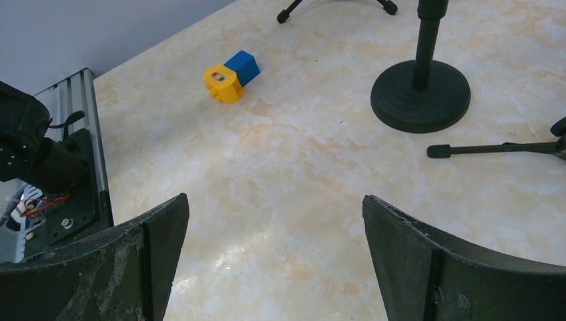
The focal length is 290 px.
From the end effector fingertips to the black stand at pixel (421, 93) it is 263 millimeters.
